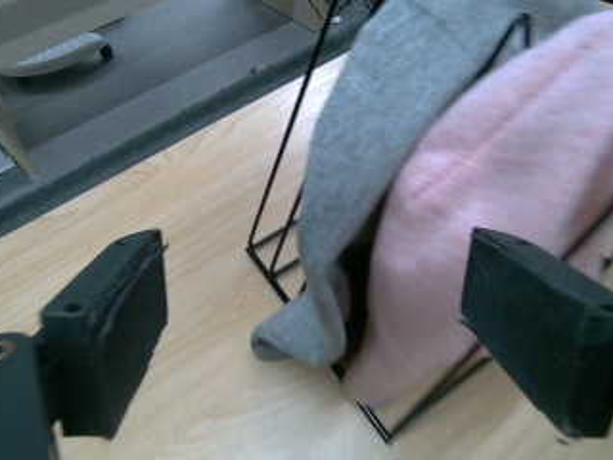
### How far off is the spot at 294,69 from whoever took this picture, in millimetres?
1456

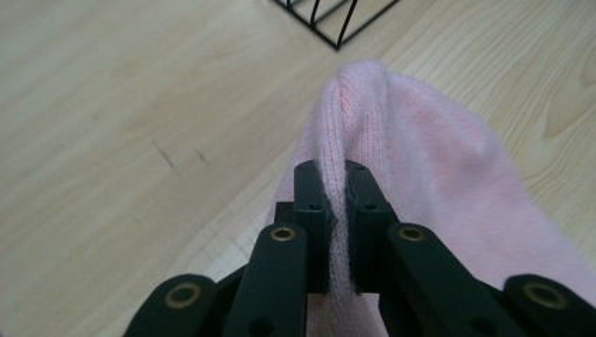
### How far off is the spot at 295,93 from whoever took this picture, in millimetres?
241

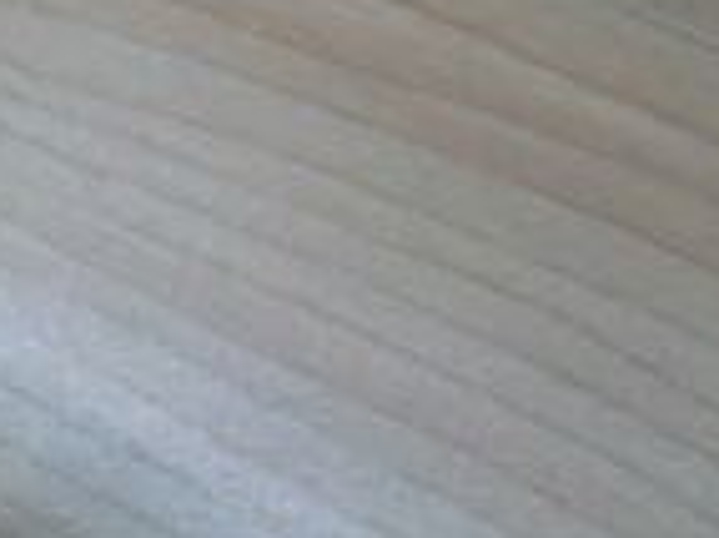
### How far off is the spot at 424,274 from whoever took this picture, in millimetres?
115

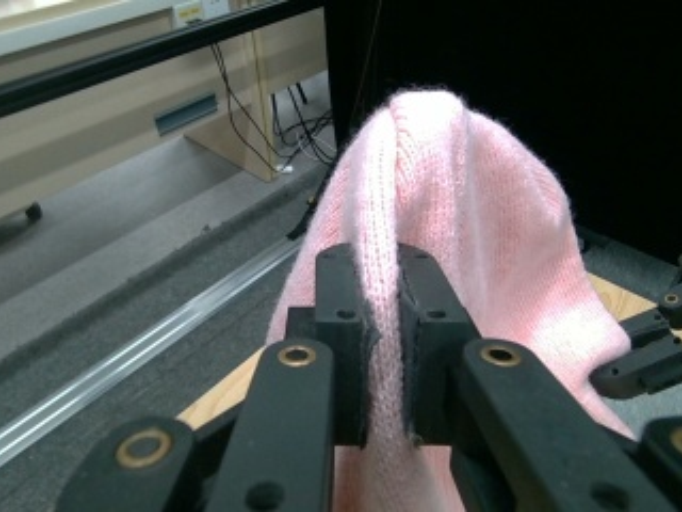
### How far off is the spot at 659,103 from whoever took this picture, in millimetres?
1072

